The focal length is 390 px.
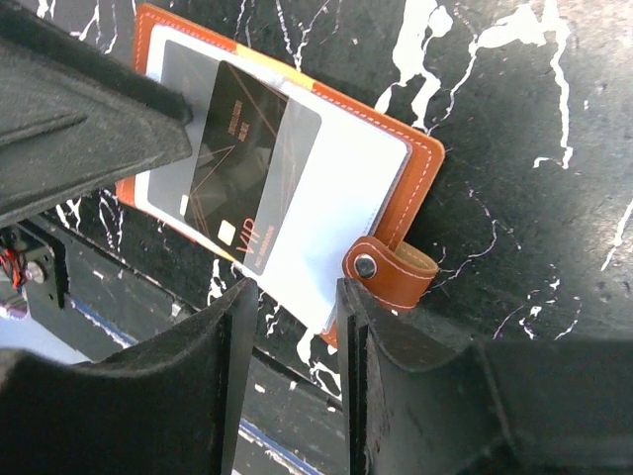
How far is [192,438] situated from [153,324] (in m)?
0.23

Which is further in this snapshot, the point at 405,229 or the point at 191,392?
the point at 405,229

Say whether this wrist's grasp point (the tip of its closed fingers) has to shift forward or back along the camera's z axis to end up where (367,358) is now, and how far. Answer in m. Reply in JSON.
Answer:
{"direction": "back", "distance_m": 0.062}

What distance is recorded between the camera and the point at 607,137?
121 millimetres

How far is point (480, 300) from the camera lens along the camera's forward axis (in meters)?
0.16

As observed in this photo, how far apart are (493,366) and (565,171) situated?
120 mm

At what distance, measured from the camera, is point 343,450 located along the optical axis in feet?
0.77

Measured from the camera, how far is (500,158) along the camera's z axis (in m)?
0.14

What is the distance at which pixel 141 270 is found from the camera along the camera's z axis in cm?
25.9

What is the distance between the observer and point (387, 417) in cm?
6.7

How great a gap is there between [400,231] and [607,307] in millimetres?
79

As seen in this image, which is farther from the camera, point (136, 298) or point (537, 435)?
point (136, 298)

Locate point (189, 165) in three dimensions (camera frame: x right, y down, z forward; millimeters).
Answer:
(-63, -37, 190)

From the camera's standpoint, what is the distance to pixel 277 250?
18.1cm

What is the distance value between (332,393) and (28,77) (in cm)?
19.5

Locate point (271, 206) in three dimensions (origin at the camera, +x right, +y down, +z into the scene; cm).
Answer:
(-2.0, -1.6, 17.4)

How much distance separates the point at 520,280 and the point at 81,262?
29.9 centimetres

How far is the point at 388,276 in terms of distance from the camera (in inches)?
5.68

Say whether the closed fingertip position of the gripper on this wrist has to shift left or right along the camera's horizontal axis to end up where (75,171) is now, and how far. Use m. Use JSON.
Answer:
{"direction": "left", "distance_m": 0.076}

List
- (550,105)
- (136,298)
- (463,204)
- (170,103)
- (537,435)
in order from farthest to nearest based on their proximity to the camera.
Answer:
(136,298) → (170,103) → (463,204) → (550,105) → (537,435)

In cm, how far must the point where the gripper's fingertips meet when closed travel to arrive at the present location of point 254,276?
5.0

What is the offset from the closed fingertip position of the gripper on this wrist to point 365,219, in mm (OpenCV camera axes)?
(27, -25, 4)

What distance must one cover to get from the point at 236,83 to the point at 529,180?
4.71 inches

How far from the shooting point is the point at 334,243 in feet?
0.54

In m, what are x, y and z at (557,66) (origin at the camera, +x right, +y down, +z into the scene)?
(0.075, -0.055, 0.120)

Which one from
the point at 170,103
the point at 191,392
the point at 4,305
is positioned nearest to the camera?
the point at 191,392
